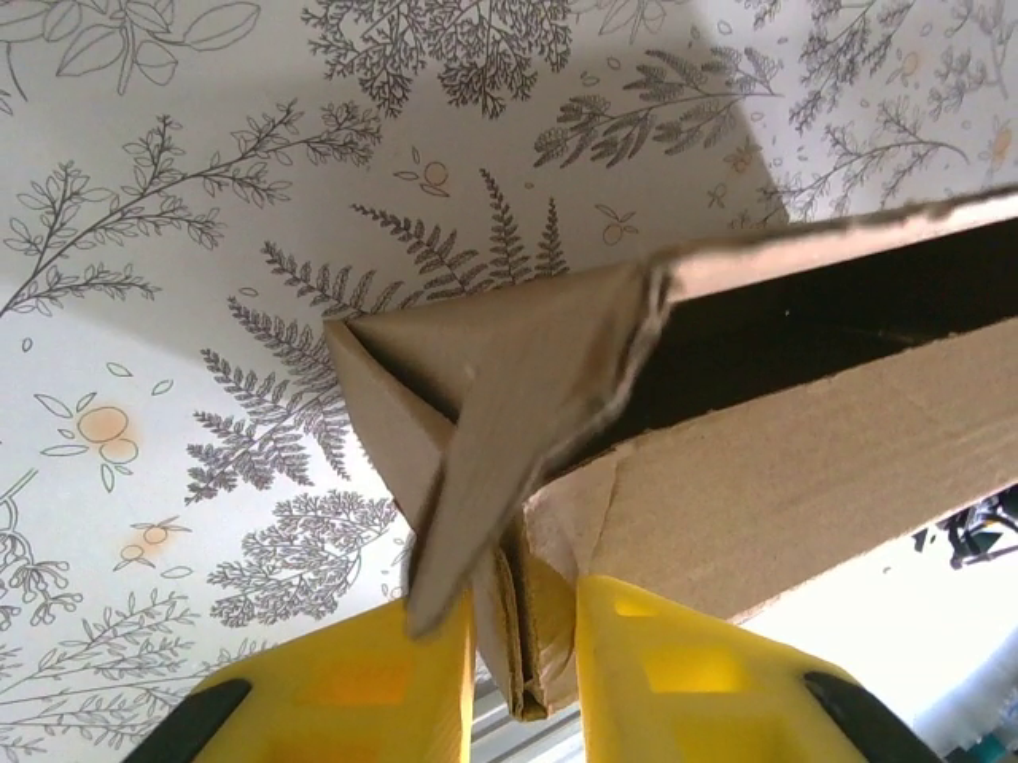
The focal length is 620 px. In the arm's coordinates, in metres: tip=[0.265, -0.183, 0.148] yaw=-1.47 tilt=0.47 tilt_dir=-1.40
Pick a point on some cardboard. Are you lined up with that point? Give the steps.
Cardboard: at (652, 476)
Spot straight below the gripper: (518, 598)
Gap right in the picture ≈ 0.032 m
Gap up in the picture ≈ 0.008 m
Picture right, in the arm's axes = (cos(yaw), sin(yaw)) = (cos(-1.47), sin(-1.47)) = (0.101, -0.995)
Picture up, in the arm's axes = (-sin(yaw), cos(yaw)) = (0.995, 0.101)
Move = gap right × picture right + gap up × picture up = 0.032 × (0.101, -0.995) + 0.008 × (0.995, 0.101) = (0.011, -0.031) m
Target = tip + move = (0.265, -0.183) + (0.011, -0.031) = (0.276, -0.214) m
Distance to move = √(0.011² + (-0.031)²) = 0.033 m
Lined up (within 0.02 m)? 0.033 ≥ 0.02, so no
